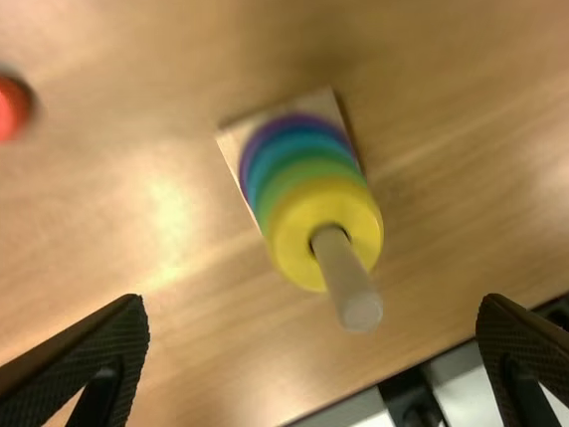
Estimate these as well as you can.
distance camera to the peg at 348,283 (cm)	12
